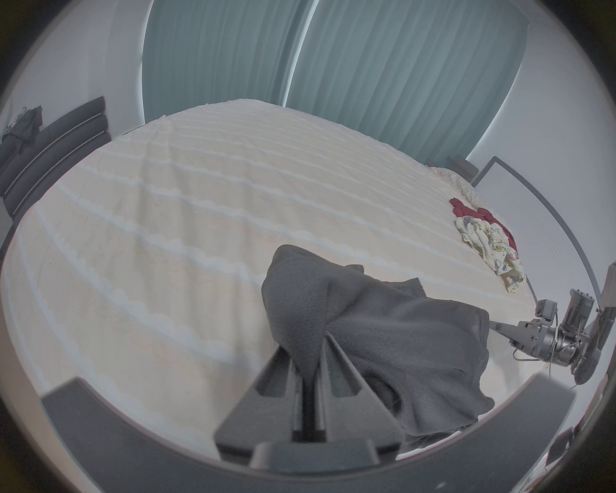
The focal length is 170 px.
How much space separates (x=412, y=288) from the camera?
20.1 centimetres

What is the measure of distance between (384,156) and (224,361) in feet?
2.97

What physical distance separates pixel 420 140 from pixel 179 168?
1780mm

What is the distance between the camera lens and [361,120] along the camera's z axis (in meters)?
1.13

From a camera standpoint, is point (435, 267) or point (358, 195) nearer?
point (435, 267)

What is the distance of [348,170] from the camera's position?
41.2cm

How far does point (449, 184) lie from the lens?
903mm

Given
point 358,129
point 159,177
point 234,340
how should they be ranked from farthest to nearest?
1. point 358,129
2. point 159,177
3. point 234,340

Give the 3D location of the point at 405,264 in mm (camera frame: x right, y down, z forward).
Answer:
(158, 29, 246)

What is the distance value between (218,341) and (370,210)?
1.035 feet

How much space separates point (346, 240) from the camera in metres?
0.24

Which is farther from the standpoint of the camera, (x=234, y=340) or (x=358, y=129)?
(x=358, y=129)

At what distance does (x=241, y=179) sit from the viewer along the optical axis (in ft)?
0.85

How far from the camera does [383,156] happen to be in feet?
2.27

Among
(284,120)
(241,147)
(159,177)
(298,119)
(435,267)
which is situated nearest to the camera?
(159,177)

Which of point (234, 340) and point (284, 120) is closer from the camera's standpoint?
point (234, 340)

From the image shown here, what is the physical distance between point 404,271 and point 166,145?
544 millimetres

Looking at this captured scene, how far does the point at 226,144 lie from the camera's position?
1.082 ft

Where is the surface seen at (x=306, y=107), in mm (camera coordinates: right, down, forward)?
(-3, -1120, 1103)

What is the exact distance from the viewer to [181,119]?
0.40 meters

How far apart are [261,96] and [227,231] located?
58.79 inches

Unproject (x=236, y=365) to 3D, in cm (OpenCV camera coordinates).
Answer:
(-5.6, 9.4, 10.9)

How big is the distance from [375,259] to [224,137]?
449 mm
